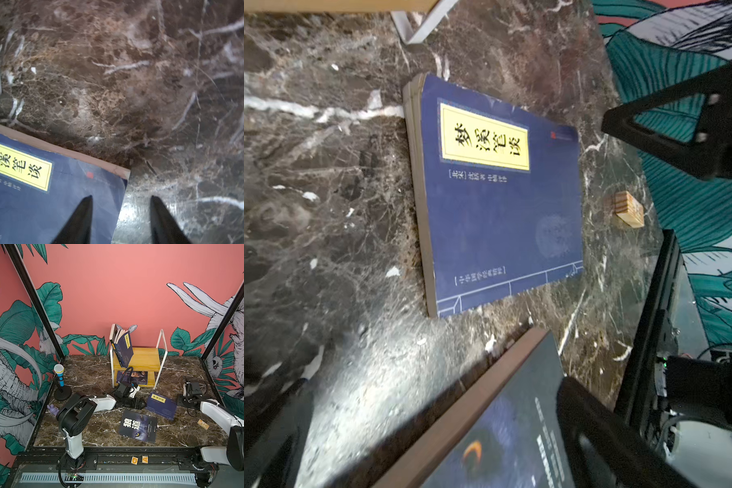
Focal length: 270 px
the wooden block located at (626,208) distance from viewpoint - 396 millimetres
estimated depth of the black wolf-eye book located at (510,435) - 176 millimetres
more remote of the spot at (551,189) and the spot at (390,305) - the spot at (551,189)
